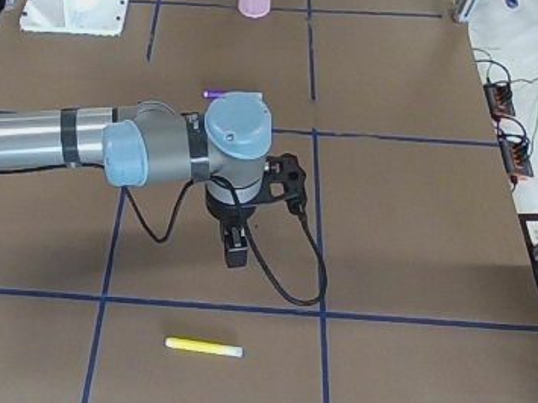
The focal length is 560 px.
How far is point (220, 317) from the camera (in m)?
1.00
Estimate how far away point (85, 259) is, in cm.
107.2
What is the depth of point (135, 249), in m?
1.08
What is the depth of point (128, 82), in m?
1.32
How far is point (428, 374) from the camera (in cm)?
94.9
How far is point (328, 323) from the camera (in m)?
1.00
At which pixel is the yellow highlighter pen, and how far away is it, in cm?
(181, 344), 97.1 cm
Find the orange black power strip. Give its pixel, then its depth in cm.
(516, 150), 129.0 cm
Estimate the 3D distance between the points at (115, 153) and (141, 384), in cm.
50.7
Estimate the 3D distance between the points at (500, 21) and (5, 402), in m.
1.55
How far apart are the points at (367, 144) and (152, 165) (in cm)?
72.8
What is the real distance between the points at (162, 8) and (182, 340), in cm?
86.1
